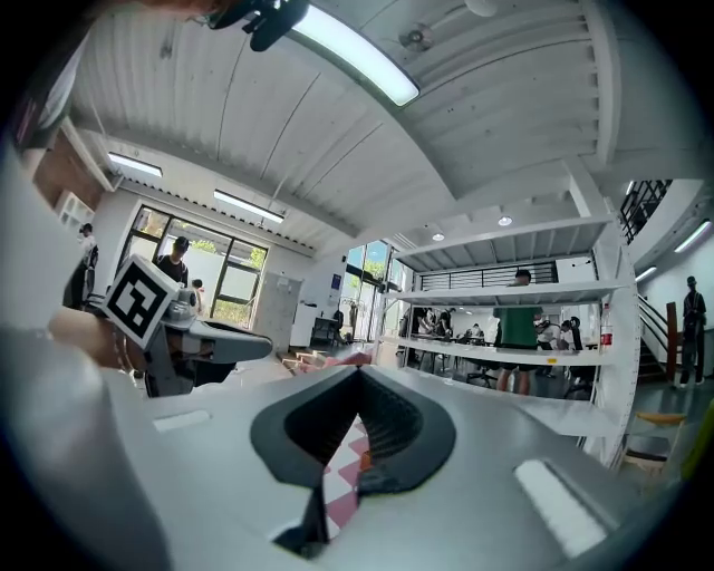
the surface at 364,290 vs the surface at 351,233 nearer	The surface at 351,233.
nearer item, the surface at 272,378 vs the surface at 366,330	The surface at 272,378.
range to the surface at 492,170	133 cm.
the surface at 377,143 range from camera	139 cm.
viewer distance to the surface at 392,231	255 cm.
